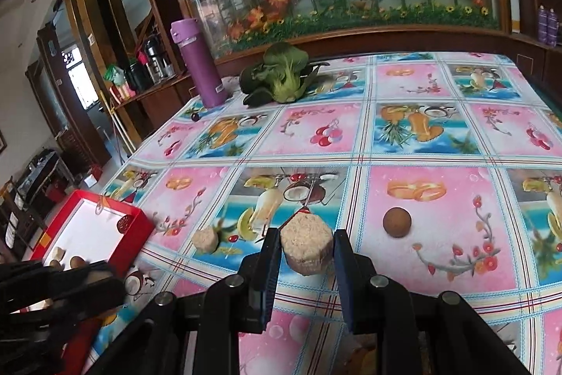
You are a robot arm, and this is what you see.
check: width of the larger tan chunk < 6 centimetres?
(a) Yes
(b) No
a

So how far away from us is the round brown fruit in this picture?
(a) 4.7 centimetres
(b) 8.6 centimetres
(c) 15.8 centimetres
c

